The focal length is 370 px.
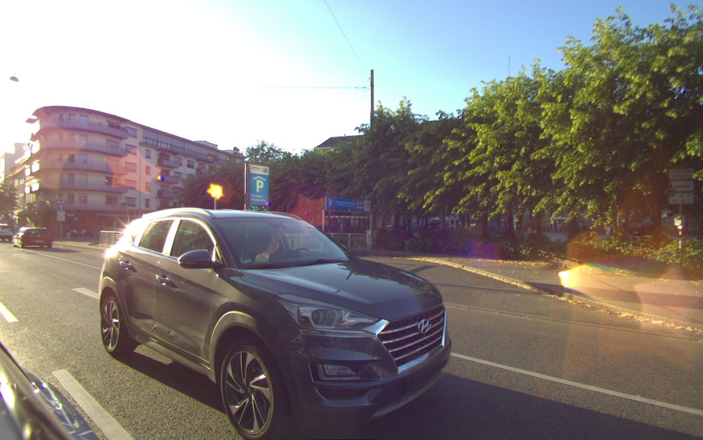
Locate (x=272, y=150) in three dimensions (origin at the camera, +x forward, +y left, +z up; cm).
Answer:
(5627, 1133, 1014)

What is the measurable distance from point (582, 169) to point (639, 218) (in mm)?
2551

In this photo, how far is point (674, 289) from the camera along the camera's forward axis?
853 cm

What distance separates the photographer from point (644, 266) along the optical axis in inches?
448

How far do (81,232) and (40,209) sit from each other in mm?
7415

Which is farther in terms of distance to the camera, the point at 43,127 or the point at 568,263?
the point at 43,127

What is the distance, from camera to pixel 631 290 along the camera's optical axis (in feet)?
27.9

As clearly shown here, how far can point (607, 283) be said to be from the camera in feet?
31.4

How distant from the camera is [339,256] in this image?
4100mm

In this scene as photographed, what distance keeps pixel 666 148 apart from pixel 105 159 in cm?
6498

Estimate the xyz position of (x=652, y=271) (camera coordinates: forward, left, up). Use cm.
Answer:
(1133, -951, -159)

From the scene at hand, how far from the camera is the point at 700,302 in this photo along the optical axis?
716 centimetres

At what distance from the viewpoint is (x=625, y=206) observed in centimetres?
1164

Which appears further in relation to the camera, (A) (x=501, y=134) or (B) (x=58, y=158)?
(B) (x=58, y=158)

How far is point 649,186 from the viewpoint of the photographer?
10827mm

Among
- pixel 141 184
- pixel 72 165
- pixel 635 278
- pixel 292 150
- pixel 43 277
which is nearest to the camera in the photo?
pixel 635 278

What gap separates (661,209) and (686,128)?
436 centimetres

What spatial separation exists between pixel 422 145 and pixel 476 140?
12.8 feet

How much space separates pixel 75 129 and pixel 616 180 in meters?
63.3

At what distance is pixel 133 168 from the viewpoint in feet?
201

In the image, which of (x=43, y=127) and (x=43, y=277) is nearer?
(x=43, y=277)

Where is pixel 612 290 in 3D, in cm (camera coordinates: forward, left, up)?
(860, -628, -163)

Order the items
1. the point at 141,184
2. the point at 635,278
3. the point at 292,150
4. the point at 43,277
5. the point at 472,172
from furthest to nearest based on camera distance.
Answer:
the point at 141,184 → the point at 292,150 → the point at 472,172 → the point at 43,277 → the point at 635,278
